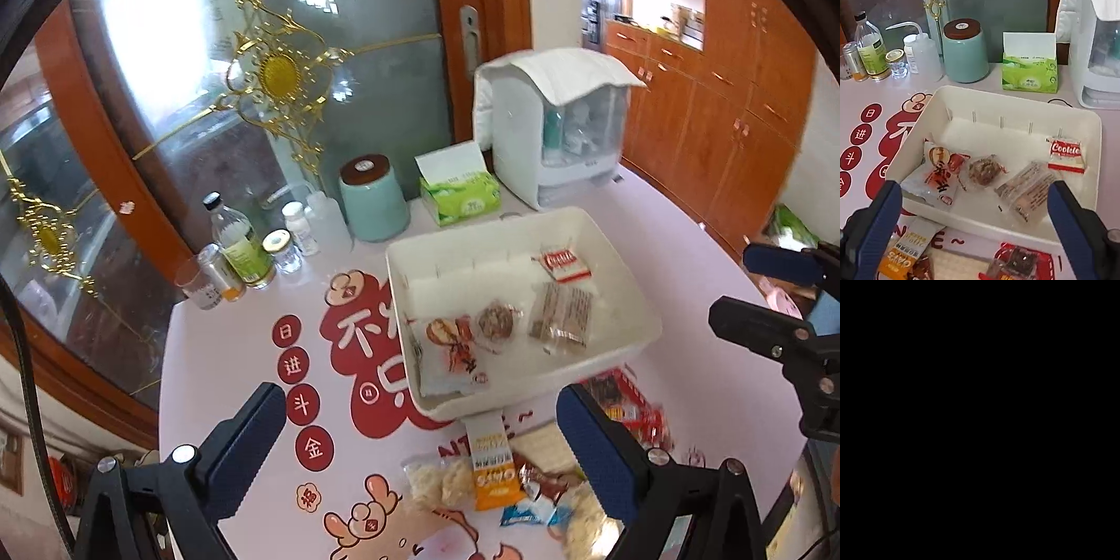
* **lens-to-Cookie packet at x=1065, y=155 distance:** 0.435 meters
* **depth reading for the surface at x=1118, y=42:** 0.403 meters
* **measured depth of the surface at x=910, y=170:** 0.424 meters
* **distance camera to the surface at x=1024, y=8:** 0.561 meters
